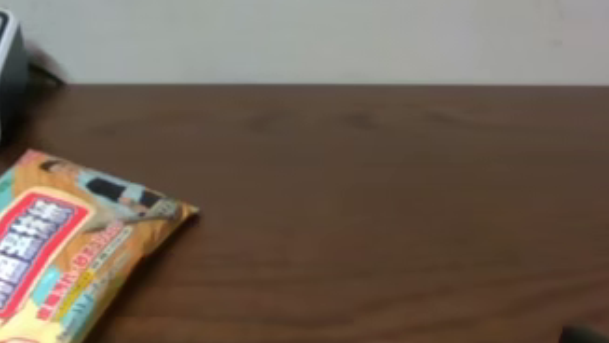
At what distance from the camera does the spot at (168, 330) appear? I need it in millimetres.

Estimated at 319 mm.

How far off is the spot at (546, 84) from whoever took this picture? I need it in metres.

0.629 m or so.

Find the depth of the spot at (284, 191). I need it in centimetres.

The depth is 44.3 cm.

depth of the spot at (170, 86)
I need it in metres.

Approximately 0.592 m.

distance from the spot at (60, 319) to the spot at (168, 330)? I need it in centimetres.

Somewhere around 6.4 cm.

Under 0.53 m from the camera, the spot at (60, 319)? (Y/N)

Y

